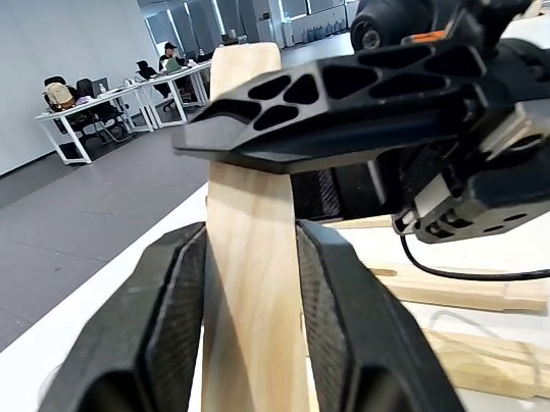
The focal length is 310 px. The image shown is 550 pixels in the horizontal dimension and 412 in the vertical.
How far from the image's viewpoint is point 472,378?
227 millimetres

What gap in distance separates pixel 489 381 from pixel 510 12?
0.241m

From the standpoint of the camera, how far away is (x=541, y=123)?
3.34 inches

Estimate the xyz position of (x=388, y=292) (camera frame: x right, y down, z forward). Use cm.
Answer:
(2.4, 1.8, 6.5)

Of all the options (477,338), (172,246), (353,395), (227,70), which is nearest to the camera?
(353,395)

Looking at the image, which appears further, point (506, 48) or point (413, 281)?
point (413, 281)

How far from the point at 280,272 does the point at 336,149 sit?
0.039m

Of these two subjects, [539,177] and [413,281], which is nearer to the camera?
[539,177]

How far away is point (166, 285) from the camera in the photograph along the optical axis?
66 mm

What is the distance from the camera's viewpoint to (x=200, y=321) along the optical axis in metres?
0.083

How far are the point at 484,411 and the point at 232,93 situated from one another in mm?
272

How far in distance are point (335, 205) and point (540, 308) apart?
0.837 feet

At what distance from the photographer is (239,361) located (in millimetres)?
82

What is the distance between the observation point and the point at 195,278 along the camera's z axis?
0.265 feet

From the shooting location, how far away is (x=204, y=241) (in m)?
0.091

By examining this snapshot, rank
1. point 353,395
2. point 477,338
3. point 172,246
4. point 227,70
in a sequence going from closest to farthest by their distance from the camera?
point 353,395 → point 172,246 → point 227,70 → point 477,338

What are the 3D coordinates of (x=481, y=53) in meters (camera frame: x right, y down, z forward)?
(0.064, -0.047, 0.099)

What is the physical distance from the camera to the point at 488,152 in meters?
0.094

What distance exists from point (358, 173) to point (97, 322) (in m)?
0.117

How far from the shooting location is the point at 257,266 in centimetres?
8.9

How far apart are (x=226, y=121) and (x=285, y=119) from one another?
0.75 inches

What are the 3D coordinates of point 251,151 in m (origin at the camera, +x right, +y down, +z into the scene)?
(-0.007, -0.016, 0.090)
